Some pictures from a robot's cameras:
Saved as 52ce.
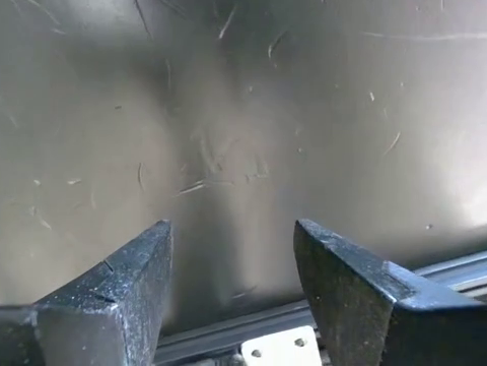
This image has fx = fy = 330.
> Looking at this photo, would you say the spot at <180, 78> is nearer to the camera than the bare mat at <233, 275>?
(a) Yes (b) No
(a)
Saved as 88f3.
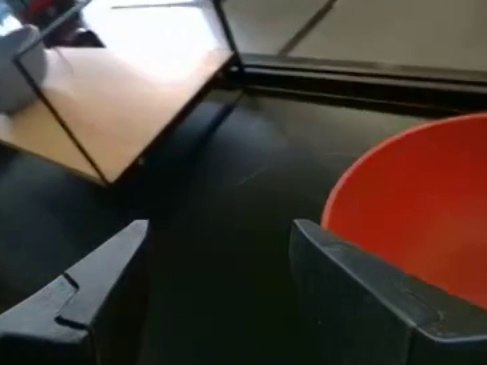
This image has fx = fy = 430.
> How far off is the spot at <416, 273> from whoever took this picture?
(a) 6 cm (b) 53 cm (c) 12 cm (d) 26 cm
(d)
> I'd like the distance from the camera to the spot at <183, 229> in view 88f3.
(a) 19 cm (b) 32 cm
(b)
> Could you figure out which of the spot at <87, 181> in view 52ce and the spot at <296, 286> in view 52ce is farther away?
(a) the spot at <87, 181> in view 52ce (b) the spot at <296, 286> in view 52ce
(b)
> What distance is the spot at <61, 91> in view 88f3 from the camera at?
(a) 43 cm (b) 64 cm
(a)
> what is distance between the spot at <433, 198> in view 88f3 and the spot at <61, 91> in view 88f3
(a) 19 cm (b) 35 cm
(b)
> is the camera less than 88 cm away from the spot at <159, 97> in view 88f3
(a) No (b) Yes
(b)
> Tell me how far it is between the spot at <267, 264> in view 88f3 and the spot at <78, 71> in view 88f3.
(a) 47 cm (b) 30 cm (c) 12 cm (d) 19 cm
(b)
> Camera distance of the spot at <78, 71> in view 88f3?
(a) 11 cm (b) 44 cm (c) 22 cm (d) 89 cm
(b)
